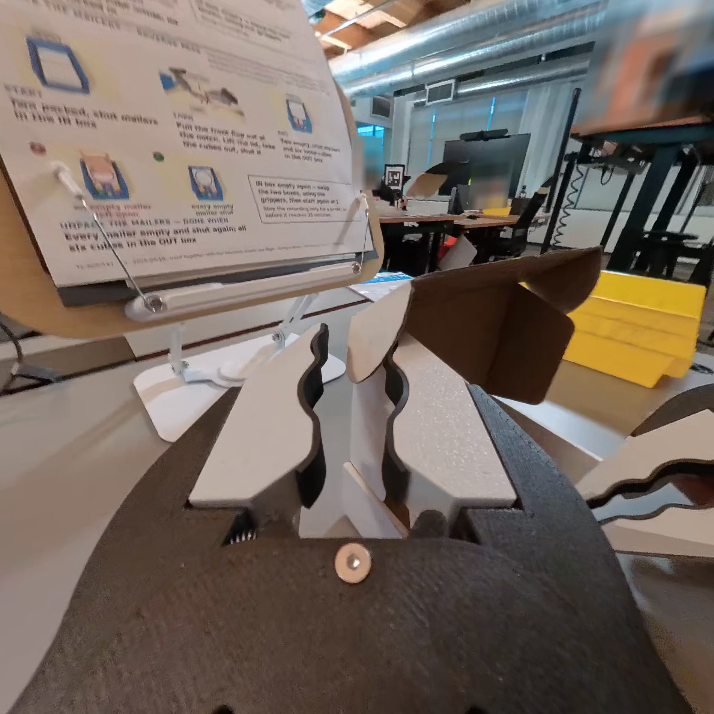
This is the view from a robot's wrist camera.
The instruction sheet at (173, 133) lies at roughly 0.227 m from the camera.
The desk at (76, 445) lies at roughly 0.279 m from the camera.
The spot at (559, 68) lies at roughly 4.773 m from the camera.
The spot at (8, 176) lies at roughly 0.175 m from the camera.
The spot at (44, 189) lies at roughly 0.183 m from the camera.
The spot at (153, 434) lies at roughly 0.293 m from the camera.
